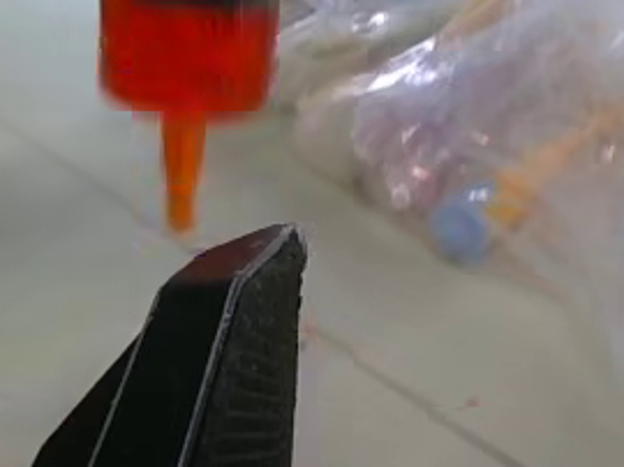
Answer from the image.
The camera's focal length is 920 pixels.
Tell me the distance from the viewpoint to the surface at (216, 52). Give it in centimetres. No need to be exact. It's about 23 cm away.
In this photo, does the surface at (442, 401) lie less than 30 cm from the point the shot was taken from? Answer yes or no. No.
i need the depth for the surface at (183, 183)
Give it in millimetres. The depth is 265 mm.
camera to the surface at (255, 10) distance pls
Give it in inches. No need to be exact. Looks like 9 in.
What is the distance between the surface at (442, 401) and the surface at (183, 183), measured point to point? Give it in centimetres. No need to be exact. They're about 18 cm apart.
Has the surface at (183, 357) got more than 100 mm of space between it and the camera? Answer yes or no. No.
